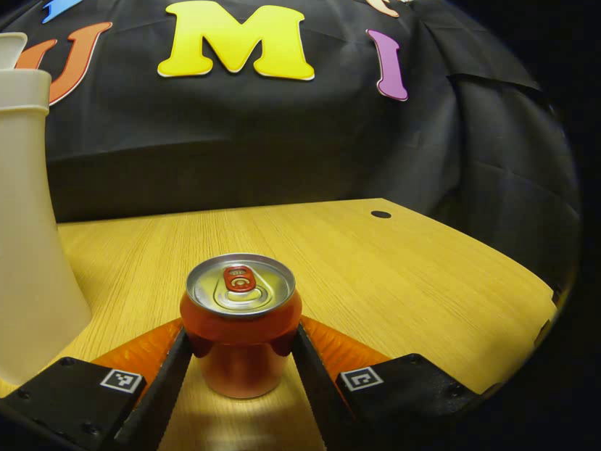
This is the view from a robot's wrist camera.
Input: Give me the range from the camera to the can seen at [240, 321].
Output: 0.089 m
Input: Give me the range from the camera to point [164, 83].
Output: 0.317 m
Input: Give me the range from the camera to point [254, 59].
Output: 0.364 m
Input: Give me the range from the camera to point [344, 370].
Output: 0.082 m
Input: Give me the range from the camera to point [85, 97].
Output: 0.243 m
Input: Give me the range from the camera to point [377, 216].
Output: 0.554 m
